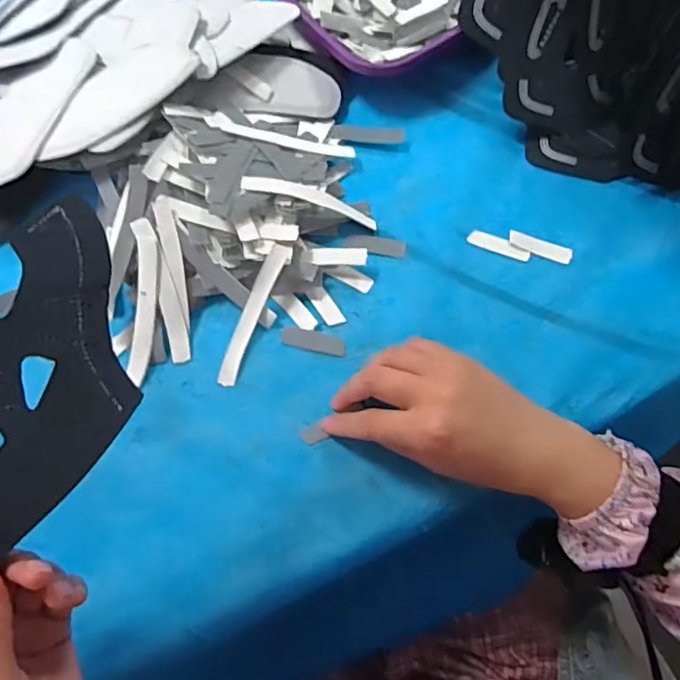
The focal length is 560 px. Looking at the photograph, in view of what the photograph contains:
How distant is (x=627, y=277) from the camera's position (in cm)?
40.5

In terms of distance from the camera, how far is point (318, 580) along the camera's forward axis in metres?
0.335

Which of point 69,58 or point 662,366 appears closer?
point 662,366

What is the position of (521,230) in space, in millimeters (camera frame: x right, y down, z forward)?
(138, -84, 426)

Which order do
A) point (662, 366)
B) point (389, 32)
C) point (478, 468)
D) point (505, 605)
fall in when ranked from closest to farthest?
1. point (478, 468)
2. point (662, 366)
3. point (505, 605)
4. point (389, 32)

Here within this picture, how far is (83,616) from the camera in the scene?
12.88 inches

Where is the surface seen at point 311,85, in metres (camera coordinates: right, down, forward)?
(-0.024, -0.212, 0.466)

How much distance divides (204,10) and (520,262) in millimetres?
329

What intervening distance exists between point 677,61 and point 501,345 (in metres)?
0.224

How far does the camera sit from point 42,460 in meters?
0.248

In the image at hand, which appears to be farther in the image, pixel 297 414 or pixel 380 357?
pixel 297 414

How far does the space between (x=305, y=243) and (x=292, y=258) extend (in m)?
0.023

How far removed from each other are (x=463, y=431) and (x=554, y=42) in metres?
0.316

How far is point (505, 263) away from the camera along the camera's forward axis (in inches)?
16.44

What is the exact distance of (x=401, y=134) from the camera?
1.513ft

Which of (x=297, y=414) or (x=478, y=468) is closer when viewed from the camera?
(x=478, y=468)

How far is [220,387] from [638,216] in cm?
33.5

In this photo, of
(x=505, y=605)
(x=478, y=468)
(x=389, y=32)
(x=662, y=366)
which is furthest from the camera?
(x=389, y=32)

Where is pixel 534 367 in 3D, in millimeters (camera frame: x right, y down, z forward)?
(135, 19, 386)

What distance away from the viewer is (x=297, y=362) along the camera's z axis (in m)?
0.393

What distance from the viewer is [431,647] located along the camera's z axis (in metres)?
0.420

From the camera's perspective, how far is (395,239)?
43.1cm

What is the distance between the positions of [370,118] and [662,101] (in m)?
0.215
